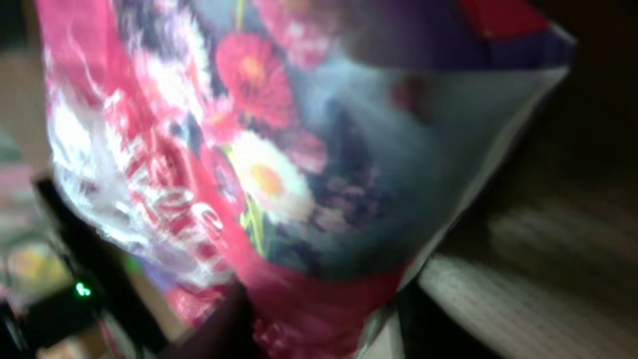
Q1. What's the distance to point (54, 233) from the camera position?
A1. 42.0 centimetres

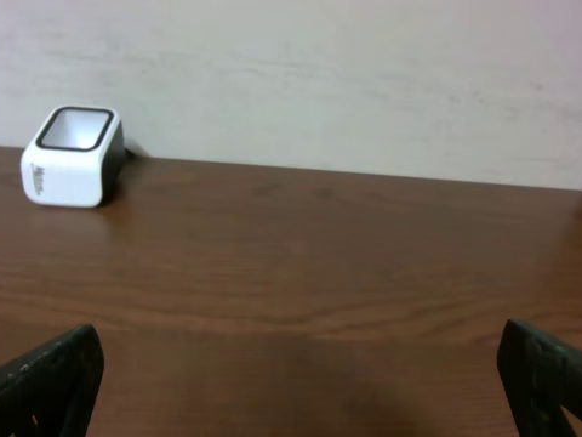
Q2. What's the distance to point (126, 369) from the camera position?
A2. 27.7 centimetres

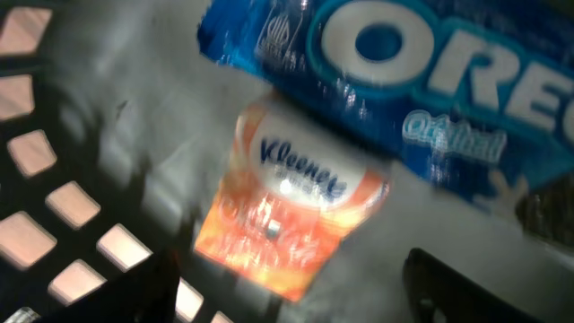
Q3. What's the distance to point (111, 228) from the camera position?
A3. 14.0 centimetres

